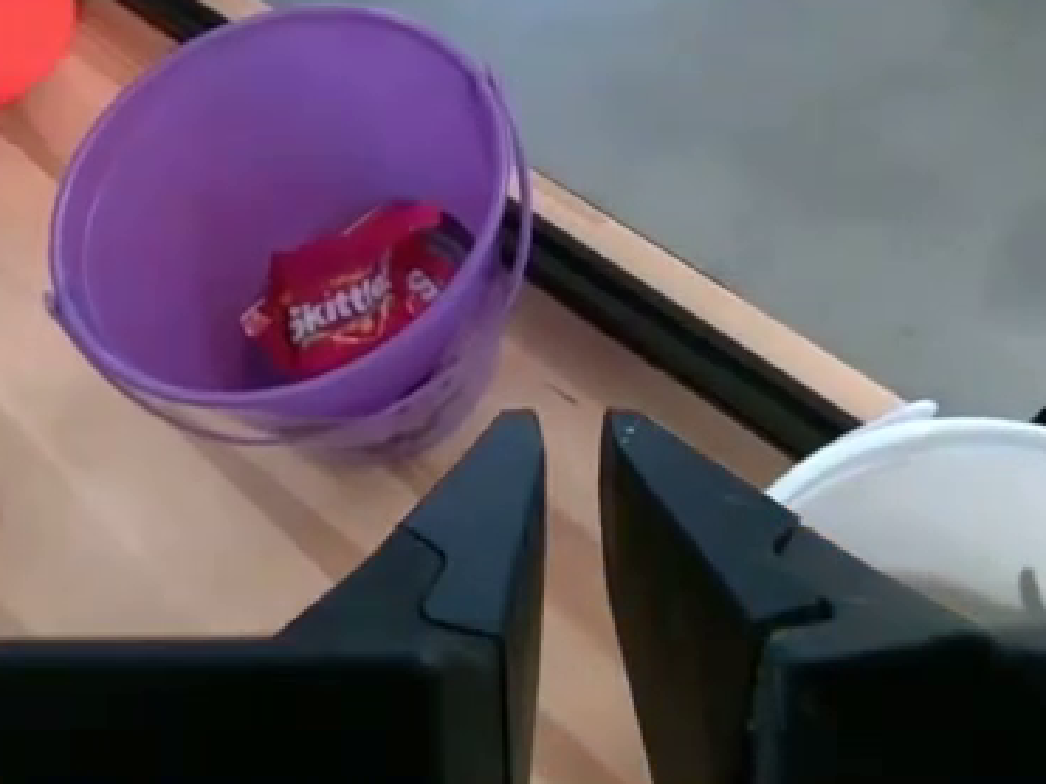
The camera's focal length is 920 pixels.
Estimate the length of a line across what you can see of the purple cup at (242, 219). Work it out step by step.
Physical span ≈ 15.2 cm
Edge pixels: (57, 199), (527, 251)
Apparent span = sqrt((527 - 57)^2 + (251 - 199)^2) = 473 px
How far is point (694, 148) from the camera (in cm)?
143.3
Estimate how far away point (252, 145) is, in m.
0.349
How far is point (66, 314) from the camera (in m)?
0.271
